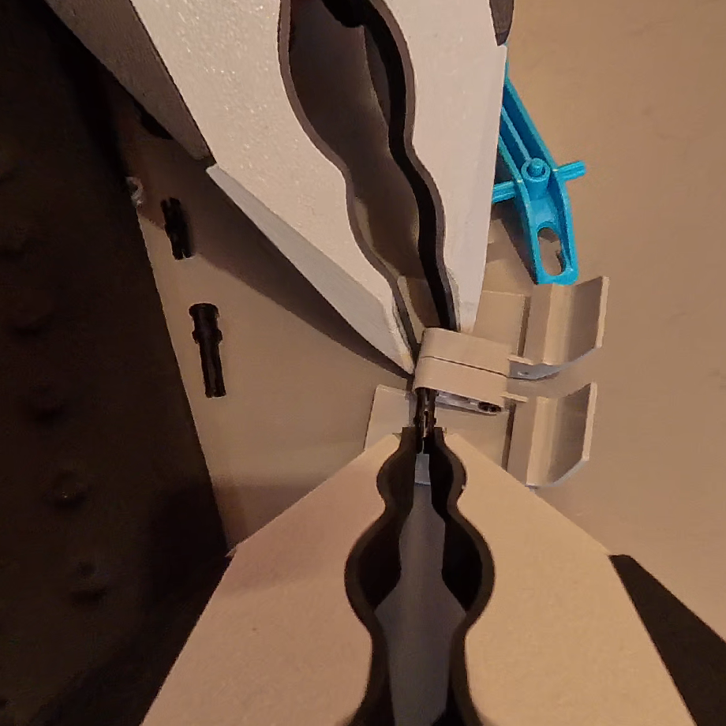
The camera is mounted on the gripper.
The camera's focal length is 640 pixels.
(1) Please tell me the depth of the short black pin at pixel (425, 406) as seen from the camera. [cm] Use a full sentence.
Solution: The estimated depth of the short black pin at pixel (425, 406) from the camera is 16 centimeters.
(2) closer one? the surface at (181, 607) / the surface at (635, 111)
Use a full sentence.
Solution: Measured from the camera, the closer of the surface at (181, 607) and the surface at (635, 111) is the surface at (181, 607).
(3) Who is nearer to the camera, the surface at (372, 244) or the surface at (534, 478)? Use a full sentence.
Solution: Of the two, the surface at (372, 244) and the surface at (534, 478), the one nearest the camera is the surface at (534, 478).
